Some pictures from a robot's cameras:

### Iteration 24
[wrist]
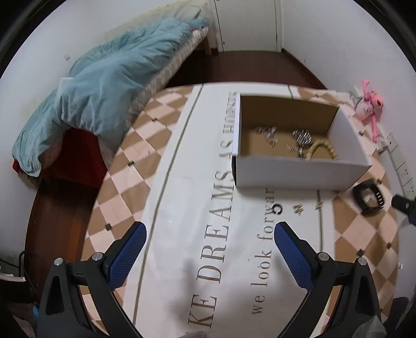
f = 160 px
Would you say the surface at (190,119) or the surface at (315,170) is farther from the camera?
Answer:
The surface at (190,119).

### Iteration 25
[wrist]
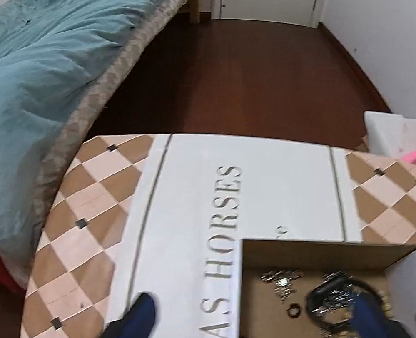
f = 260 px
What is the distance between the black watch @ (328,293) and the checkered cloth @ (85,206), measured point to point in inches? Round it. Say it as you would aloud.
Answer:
Twelve inches.
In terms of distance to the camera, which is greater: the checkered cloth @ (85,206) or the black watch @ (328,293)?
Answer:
The checkered cloth.
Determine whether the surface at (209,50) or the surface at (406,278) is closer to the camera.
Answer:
The surface at (406,278).
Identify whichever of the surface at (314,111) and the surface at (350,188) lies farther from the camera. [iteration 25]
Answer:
The surface at (314,111).

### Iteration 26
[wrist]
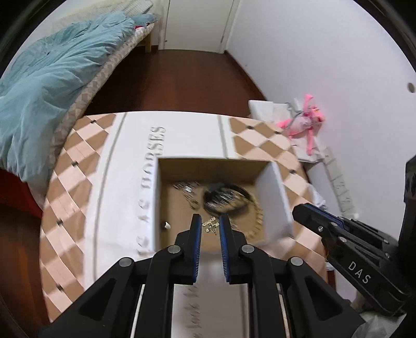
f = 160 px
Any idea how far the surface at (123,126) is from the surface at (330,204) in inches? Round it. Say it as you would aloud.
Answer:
Thirty-eight inches.
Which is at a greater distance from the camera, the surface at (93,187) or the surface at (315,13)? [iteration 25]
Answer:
The surface at (315,13).
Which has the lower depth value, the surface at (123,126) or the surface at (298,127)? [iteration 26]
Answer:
The surface at (123,126).

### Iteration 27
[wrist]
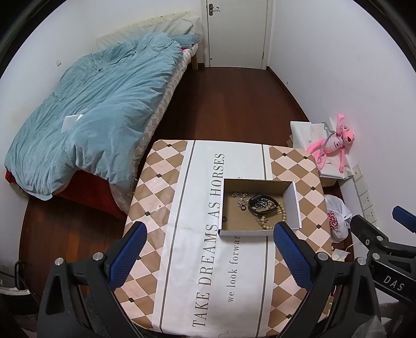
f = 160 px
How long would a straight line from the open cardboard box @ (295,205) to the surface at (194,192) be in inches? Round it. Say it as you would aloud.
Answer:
Ten inches.
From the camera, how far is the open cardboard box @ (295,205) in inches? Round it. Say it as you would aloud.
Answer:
Thirteen inches.
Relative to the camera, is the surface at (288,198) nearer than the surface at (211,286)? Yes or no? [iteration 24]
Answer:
No.
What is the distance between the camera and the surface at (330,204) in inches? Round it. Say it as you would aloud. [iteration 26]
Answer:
Twenty-seven inches.
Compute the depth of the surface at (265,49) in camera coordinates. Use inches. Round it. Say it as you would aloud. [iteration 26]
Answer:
Forty inches.
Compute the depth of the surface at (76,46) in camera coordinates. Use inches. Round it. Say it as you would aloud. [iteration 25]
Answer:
Sixteen inches.
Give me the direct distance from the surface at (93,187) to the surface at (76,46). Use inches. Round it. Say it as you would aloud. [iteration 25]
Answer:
Twelve inches.
